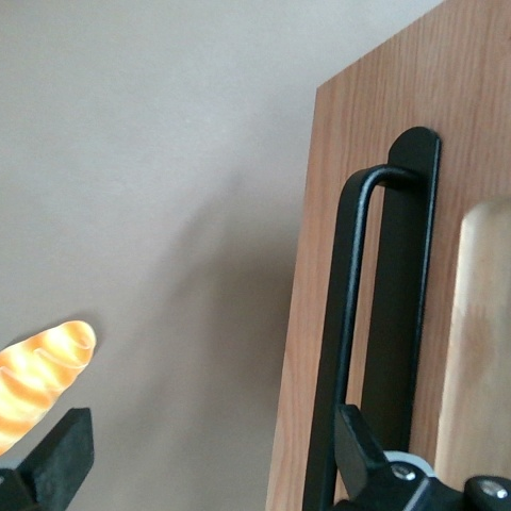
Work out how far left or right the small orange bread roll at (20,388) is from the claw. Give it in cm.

left 17.3

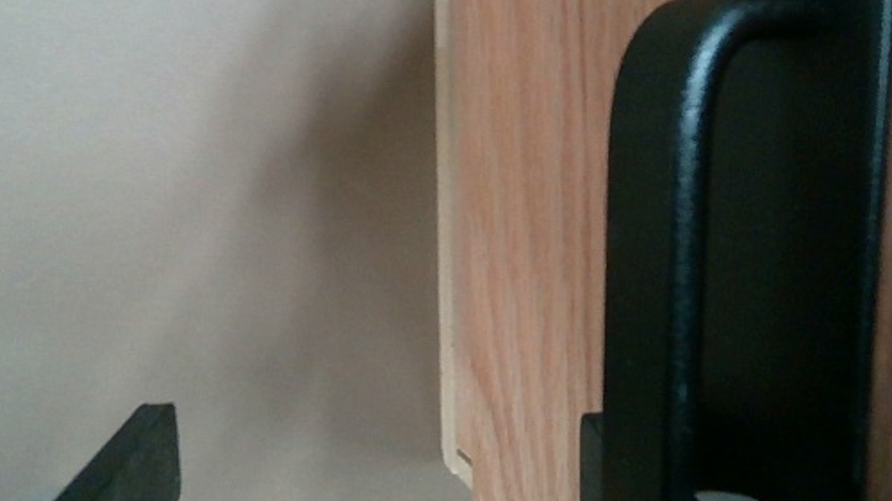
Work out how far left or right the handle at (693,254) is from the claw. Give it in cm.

right 4.9

